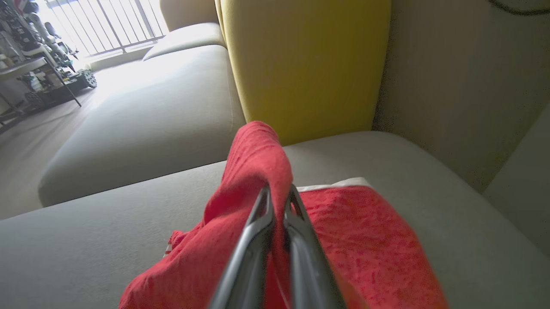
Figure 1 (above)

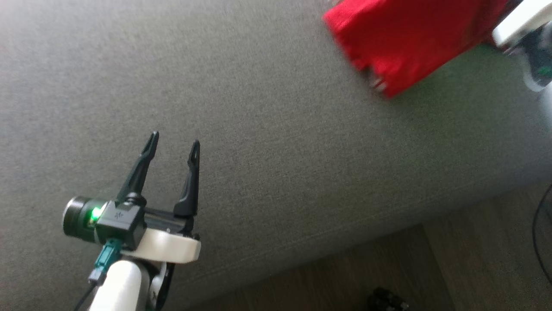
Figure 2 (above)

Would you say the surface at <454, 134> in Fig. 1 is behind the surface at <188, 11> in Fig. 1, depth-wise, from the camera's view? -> Nope.
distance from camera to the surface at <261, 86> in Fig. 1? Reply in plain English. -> Its depth is about 42.6 cm.
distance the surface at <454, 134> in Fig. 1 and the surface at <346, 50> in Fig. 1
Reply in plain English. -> I'd say 23.4 cm.
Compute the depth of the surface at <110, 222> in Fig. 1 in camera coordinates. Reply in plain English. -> That's 30.5 cm.
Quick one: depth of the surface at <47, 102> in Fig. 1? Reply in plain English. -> Roughly 209.5 cm.
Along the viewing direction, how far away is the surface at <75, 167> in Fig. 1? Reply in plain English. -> Maybe 51.5 cm.
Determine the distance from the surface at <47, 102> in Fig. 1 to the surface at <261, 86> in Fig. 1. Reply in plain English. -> The distance is about 288.5 cm.
